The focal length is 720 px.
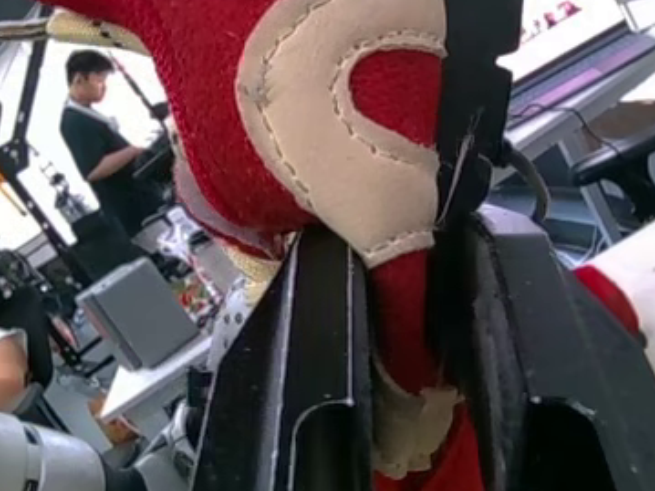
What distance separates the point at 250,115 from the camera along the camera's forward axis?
0.265 ft

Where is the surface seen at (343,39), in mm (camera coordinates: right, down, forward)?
(2, -23, 80)

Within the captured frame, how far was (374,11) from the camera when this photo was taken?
8.0 cm

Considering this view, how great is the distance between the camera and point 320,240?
0.08 m

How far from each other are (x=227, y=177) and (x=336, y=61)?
1.9 centimetres

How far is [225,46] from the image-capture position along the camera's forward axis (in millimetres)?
79

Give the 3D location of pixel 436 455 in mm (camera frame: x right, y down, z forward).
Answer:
(15, 29, 100)

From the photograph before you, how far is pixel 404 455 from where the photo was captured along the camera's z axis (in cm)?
9.6

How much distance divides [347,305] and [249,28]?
0.108 ft

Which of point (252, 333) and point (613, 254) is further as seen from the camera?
point (613, 254)

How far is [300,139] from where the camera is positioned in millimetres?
81

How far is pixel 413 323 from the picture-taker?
3.33 inches

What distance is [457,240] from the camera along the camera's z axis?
0.283 ft

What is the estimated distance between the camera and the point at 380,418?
9.1 cm

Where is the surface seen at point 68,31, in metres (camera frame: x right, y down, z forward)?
(-0.034, -0.028, 0.094)

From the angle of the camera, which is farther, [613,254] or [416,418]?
[613,254]

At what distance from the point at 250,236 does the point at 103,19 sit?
0.106 feet

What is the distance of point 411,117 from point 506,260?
0.02 metres
